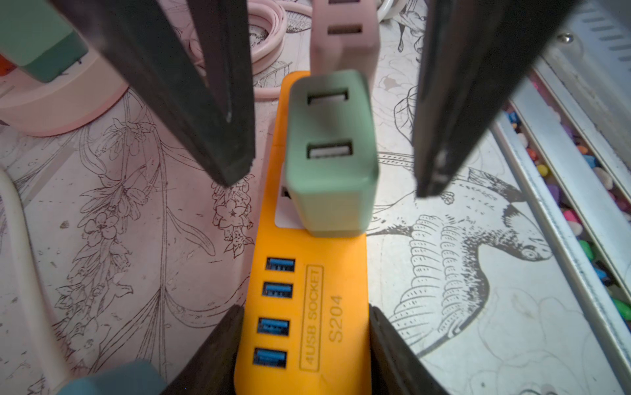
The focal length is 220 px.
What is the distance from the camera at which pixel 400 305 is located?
0.111 metres

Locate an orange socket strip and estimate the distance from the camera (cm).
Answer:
(345, 266), 8.5 cm

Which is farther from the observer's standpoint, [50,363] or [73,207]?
[73,207]

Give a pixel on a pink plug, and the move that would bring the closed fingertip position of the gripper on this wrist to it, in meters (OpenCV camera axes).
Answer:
(345, 34), offset (0.014, -0.104, -0.015)

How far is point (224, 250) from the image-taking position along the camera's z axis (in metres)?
0.128

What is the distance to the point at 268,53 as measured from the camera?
176mm

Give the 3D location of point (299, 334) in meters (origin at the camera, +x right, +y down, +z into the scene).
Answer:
(-0.002, 0.046, 0.078)

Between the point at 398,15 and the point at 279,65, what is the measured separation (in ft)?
0.404

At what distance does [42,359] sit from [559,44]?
0.380 metres

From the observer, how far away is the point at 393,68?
0.179 meters

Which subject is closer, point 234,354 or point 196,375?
point 196,375

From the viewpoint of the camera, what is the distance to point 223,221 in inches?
5.32

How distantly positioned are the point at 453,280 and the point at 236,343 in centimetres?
10.7

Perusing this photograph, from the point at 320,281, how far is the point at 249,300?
0.090 feet

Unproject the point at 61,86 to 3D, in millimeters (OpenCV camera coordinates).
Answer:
(-168, -69, 152)

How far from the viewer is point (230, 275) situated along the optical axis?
0.122 meters

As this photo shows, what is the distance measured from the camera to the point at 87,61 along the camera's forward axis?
164mm

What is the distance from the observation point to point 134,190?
0.486ft

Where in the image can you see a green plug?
(328, 143)

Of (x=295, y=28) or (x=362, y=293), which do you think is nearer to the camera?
(x=362, y=293)
